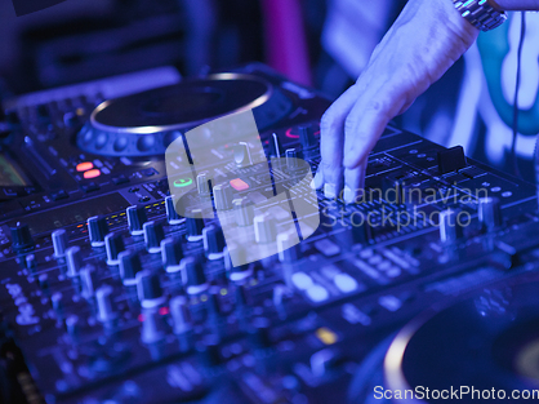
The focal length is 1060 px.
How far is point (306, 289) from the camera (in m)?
0.62
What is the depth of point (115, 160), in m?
0.89
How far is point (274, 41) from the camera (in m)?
1.33
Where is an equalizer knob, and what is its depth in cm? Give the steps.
Position in the image: (106, 306)
Opposite edges: (103, 285), (107, 325)
Apparent size = sqrt((107 - 103)**2 + (325 - 285)**2) = 40 px
Actual size ~ 2.3 cm
Depth = focal length * actual size / apparent size = 1060 * 2.3 / 40 = 61.0 cm
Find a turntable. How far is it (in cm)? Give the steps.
Position in the image: (177, 114)
Opposite edges: (76, 137), (283, 93)
Apparent size = sqrt((283 - 76)**2 + (137 - 93)**2) = 212 px
Actual size ~ 18.9 cm
Depth = focal length * actual size / apparent size = 1060 * 18.9 / 212 = 94.5 cm
